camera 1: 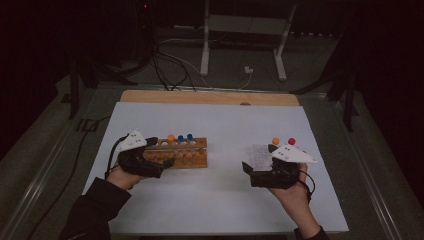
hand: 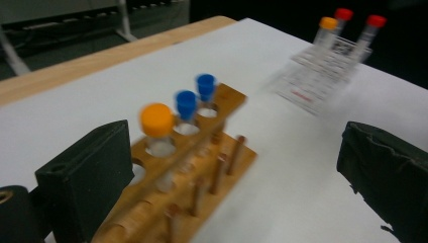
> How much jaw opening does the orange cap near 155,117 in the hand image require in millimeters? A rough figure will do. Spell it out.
Twenty-one millimetres
